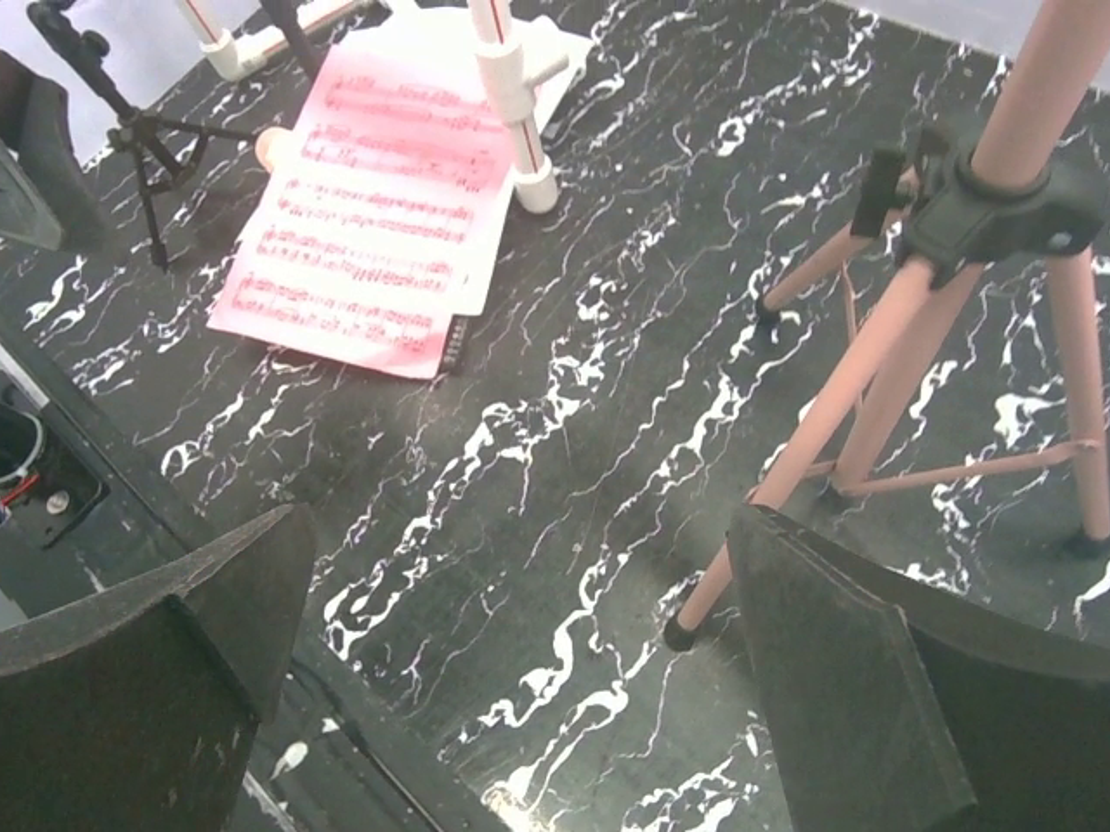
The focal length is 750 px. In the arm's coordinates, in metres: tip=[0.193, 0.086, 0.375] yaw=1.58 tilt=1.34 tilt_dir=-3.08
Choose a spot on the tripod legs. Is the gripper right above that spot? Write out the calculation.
Tripod legs: at (852, 382)
Going straight down, the gripper lands at: (638, 704)
Gap right in the picture: about 0.102 m
Gap up in the picture: about 0.090 m
Picture right, in the arm's axes = (cos(yaw), sin(yaw)) = (cos(1.58), sin(1.58)) = (-0.009, 1.000)
Picture up, in the arm's axes = (-sin(yaw), cos(yaw)) = (-1.000, -0.009)
Move = gap right * picture right + gap up * picture up = 0.102 * (-0.009, 1.000) + 0.090 * (-1.000, -0.009) = (-0.091, 0.101) m
New position = tip + move = (0.193, 0.086) + (-0.091, 0.101) = (0.102, 0.187) m
Length of the move = sqrt((-0.091)^2 + 0.101^2) = 0.136 m
Lined up (within 0.02 m)? 0.136 >= 0.02, so no
